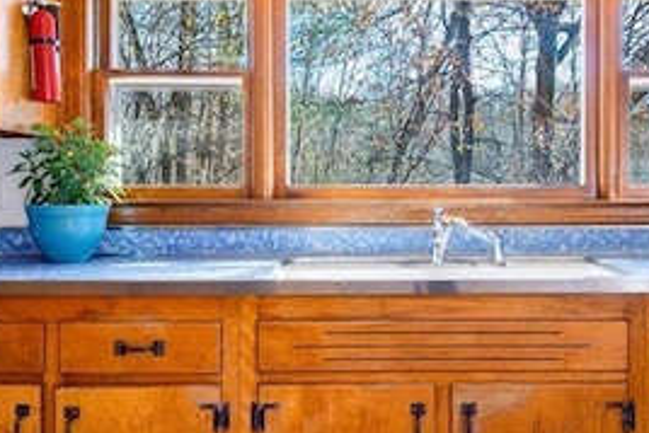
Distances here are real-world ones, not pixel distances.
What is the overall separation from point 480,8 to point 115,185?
4.30ft

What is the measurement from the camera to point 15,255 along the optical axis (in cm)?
308

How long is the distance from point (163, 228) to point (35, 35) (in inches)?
28.1

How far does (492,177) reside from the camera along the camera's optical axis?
2.96 metres

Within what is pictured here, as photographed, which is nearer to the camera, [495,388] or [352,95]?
[495,388]

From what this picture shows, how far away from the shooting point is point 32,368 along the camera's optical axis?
7.99 feet

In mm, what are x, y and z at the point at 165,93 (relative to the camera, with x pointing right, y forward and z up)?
(-522, 3084, 416)

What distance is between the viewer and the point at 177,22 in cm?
308

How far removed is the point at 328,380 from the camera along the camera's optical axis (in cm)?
235

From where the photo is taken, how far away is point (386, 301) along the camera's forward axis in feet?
7.62

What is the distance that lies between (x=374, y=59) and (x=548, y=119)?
620 mm

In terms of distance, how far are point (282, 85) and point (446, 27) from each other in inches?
23.0

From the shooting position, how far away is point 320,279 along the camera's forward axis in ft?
7.69

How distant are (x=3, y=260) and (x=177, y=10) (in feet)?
3.24

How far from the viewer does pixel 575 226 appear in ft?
9.36

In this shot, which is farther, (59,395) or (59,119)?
(59,119)

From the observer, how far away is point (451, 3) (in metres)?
2.96

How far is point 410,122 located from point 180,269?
93 centimetres

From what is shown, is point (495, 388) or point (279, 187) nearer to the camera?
point (495, 388)

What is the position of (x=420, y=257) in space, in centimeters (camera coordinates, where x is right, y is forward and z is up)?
(31, 288, -13)

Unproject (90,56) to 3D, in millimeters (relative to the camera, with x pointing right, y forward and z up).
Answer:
(-762, 3068, 531)
